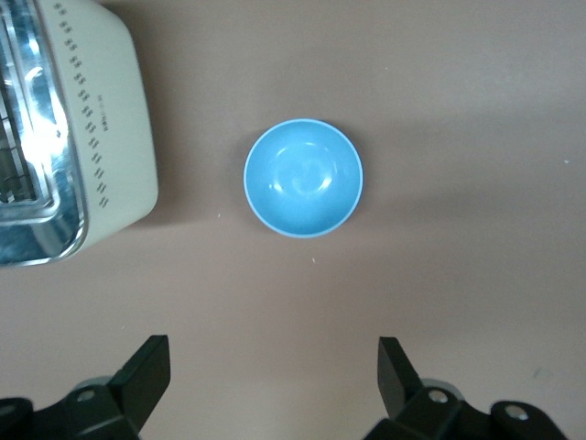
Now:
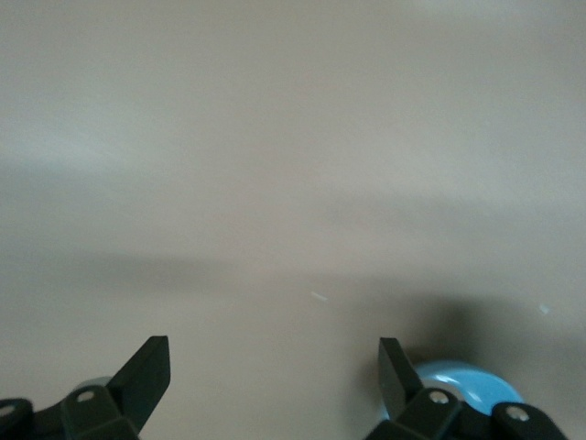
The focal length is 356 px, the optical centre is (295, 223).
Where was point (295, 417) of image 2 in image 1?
[549, 257]
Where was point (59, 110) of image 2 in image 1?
[363, 65]
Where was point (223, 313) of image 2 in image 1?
[491, 189]
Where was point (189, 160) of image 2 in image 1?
[458, 80]
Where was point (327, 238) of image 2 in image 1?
[567, 116]
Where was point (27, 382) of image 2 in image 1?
[362, 261]
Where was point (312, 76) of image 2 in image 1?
out of view
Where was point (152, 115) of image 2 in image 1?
[428, 53]
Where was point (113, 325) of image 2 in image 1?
[415, 212]
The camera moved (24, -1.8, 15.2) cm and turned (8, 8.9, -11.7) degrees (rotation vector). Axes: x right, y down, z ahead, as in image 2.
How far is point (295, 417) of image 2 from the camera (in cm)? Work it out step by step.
Match in image 1: (549, 257)
Lens distortion: small
Corrected for the turn = (549, 257) rotated by (-8, -8.9, 11.7) degrees = (464, 346)
Shift in x = 464 - 295 = 169 px
Pixels from centre = 464 - 295 = 169 px
Depth = (focal length · move right - pixels from centre · move ahead) / shift = (356 · 24 - 169 · 15.2) / 169 = (8544 - 2568.8) / 169 = 5975.2 / 169 = 35.4 cm
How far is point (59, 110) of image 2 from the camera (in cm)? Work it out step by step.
Match in image 1: (363, 65)
Lens distortion: small
Corrected for the turn = (363, 65) rotated by (-8, -8.9, 11.7) degrees = (329, 134)
Shift in x = 329 - 59 = 270 px
Pixels from centre = 329 - 295 = 34 px
Depth = (focal length · move right - pixels from centre · move ahead) / shift = (356 · 24 - 34 · 15.2) / 270 = (8544 - 516.8) / 270 = 8027.2 / 270 = 29.7 cm
